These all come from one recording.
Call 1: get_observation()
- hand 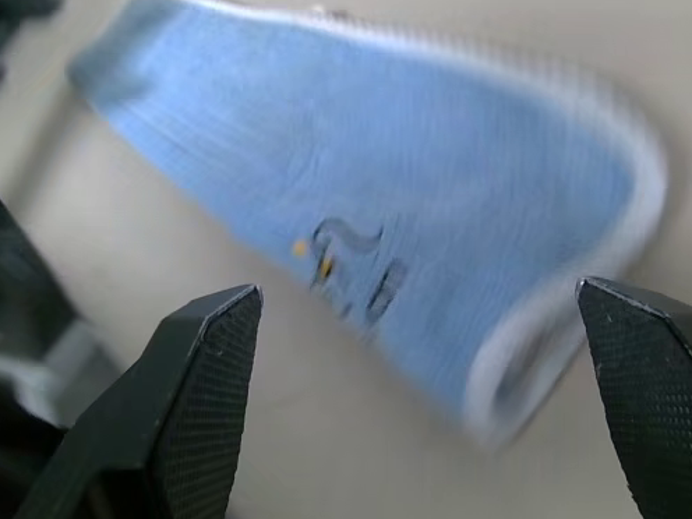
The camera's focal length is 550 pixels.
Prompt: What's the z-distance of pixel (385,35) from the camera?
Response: ~0.244 metres

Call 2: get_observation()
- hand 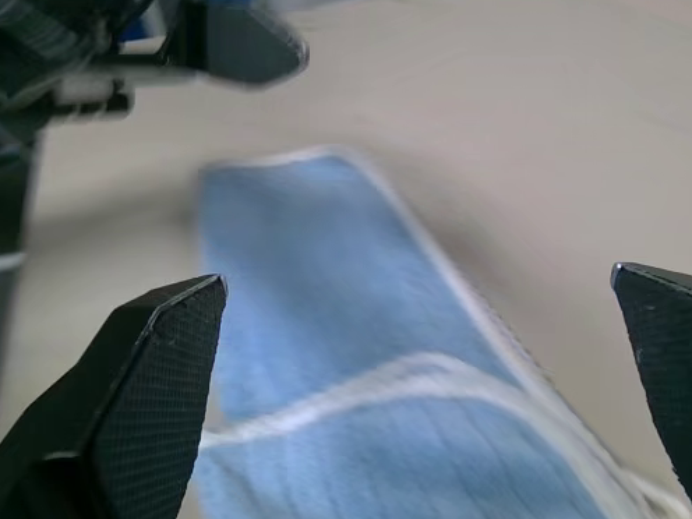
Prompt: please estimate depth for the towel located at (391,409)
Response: ~0.192 metres

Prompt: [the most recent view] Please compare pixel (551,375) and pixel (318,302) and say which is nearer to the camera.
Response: pixel (551,375)

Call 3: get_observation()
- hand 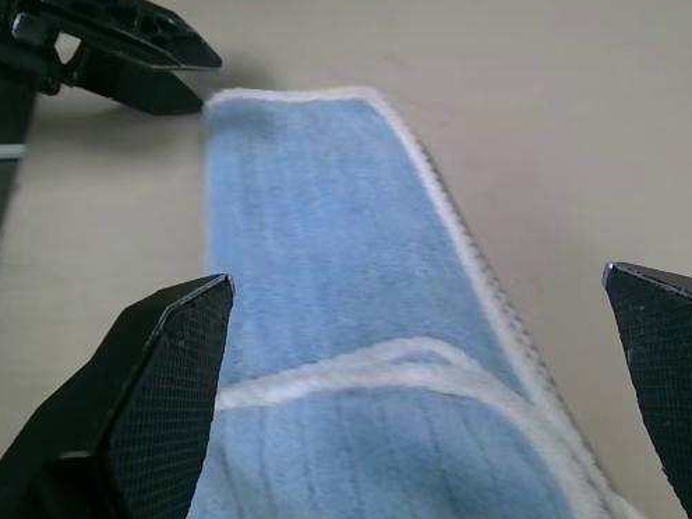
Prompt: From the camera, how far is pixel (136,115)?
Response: ~0.325 metres

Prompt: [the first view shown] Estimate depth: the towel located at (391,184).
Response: ~0.204 metres

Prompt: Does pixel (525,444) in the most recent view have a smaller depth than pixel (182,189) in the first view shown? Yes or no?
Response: yes

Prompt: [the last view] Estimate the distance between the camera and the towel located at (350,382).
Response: ~0.187 metres

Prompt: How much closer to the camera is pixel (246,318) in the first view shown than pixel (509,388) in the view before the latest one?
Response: 0.097 metres

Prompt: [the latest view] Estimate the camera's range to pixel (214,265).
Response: ~0.237 metres

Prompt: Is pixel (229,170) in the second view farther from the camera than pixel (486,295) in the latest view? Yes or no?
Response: yes

